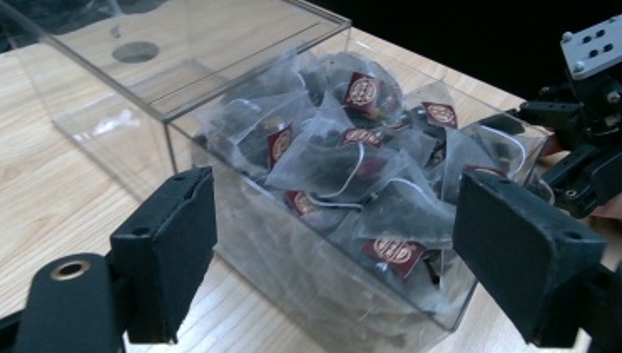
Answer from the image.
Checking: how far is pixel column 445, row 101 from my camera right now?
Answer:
about 22.6 cm
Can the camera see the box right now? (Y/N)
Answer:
Y
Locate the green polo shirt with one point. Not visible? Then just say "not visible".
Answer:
not visible
